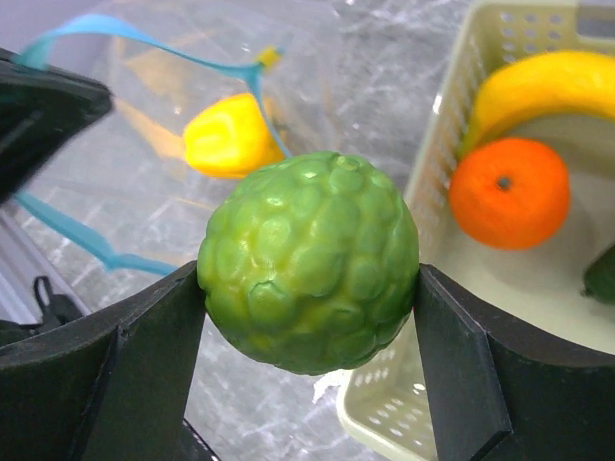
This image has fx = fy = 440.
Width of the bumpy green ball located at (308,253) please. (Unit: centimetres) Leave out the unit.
7

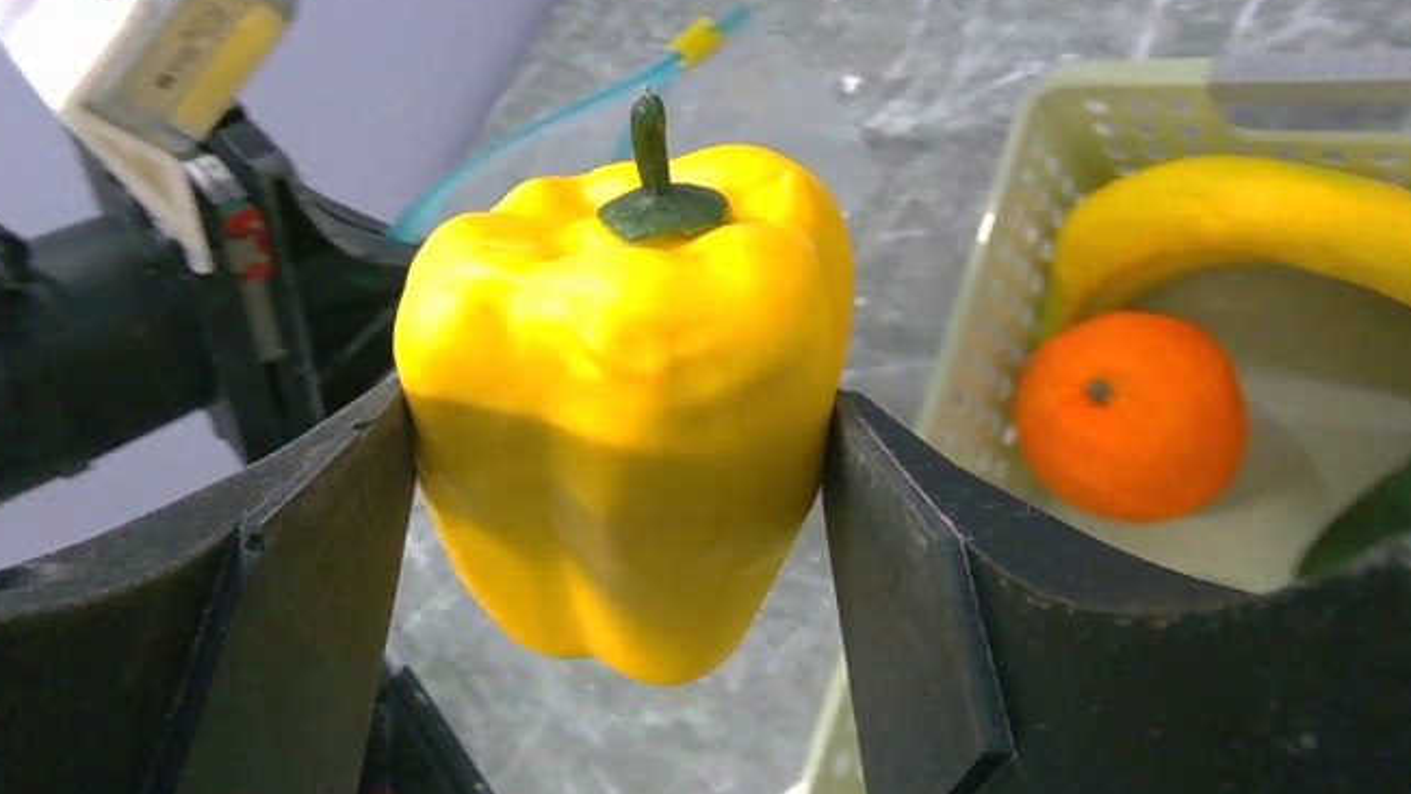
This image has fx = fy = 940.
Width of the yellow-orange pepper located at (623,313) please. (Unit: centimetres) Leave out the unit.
7

